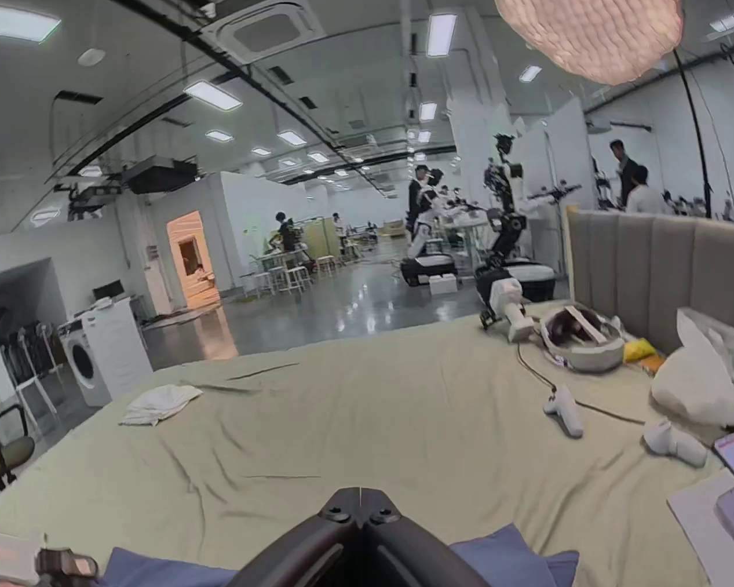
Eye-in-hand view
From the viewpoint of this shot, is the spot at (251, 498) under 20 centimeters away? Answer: No
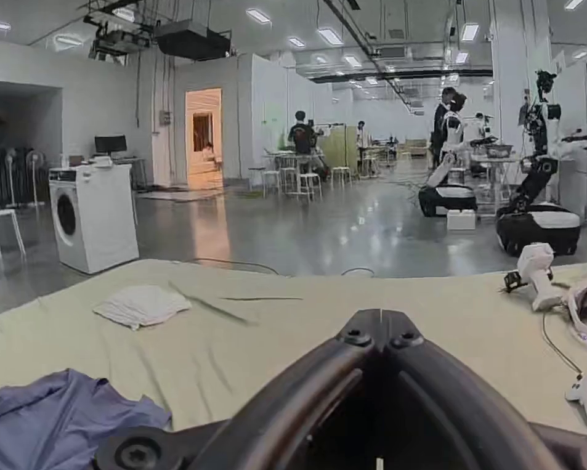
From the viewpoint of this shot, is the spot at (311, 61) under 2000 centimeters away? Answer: Yes
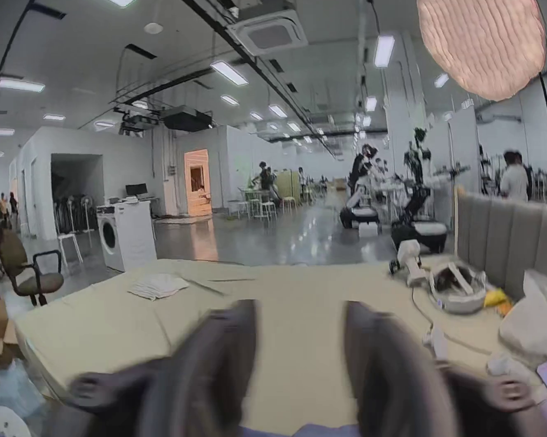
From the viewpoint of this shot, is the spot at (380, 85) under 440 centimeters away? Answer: No
